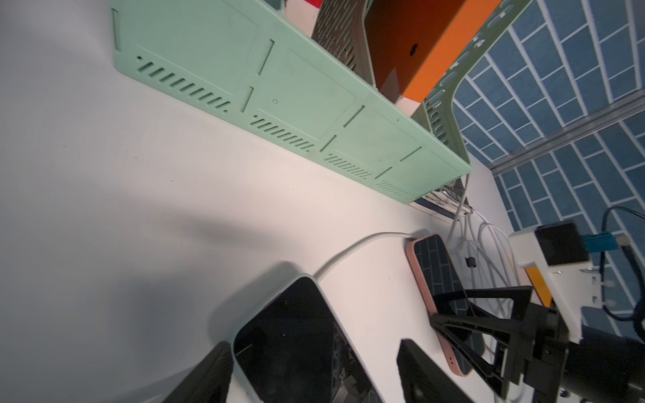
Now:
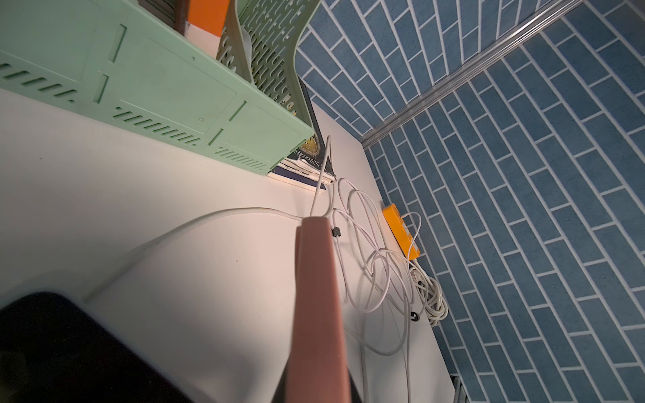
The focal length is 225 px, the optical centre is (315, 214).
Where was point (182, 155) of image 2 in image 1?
[355, 185]
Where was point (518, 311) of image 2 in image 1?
out of view
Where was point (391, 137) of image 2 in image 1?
[534, 164]
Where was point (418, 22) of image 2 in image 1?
[599, 36]
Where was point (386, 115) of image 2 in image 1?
[530, 139]
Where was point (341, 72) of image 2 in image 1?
[480, 99]
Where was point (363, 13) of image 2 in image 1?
[521, 39]
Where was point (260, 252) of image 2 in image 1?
[406, 274]
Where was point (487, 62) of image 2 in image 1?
out of view
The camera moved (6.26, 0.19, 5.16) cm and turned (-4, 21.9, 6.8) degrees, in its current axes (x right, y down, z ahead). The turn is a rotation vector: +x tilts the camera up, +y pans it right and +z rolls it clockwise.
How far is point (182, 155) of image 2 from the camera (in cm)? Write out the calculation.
Match in image 1: (355, 185)
Lens distortion: small
Corrected for the turn = (355, 185) rotated by (4, -21.9, -6.8) degrees = (263, 169)
Shift in x = 263 - 182 = 81 px
Pixels from centre = 263 - 315 = -52 px
Depth = (focal length * move right - pixels from centre * move ahead) / shift = (225 * 6.26 - (-52) * 5.16) / 81 = (1408.5 - (-268.32)) / 81 = 1676.82 / 81 = 20.7 cm
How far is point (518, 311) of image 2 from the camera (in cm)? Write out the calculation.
Match in image 1: out of view, so can't triangulate
Depth ≈ 52.6 cm
